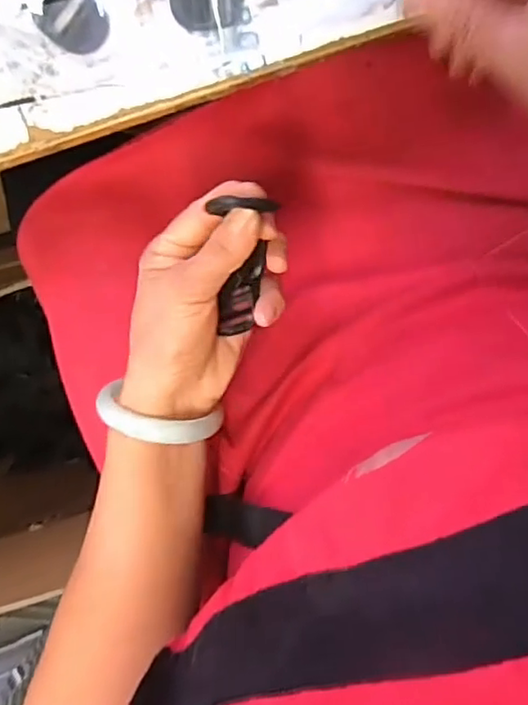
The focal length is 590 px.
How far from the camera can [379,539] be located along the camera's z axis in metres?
0.247

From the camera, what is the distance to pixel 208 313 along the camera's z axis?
0.316m

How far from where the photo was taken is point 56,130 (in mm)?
341

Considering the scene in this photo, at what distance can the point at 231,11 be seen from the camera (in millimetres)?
310

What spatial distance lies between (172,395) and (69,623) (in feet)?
0.438

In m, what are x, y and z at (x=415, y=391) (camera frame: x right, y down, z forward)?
(0.085, 0.021, 0.329)

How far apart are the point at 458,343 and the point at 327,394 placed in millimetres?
85

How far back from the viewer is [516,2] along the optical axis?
216mm

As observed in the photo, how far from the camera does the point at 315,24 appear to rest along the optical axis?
1.035 ft

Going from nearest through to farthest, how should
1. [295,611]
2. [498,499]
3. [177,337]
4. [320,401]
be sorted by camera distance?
[498,499] < [295,611] < [177,337] < [320,401]

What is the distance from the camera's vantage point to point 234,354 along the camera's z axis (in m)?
0.343

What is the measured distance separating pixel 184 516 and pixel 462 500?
0.168m

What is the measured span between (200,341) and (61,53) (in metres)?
0.183

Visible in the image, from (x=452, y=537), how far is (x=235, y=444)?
0.594 feet

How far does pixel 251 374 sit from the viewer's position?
407 millimetres

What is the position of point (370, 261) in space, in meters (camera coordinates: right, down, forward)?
(0.080, -0.069, 0.429)

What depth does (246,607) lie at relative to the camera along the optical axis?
0.272 metres

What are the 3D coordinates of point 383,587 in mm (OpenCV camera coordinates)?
(47, 89, 239)

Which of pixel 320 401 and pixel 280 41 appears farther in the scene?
pixel 320 401

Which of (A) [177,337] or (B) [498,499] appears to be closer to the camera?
(B) [498,499]

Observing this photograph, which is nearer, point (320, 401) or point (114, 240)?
point (320, 401)

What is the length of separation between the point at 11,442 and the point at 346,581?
1.018 metres

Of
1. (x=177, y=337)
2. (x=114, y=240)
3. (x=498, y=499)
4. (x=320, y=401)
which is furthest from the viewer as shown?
(x=114, y=240)
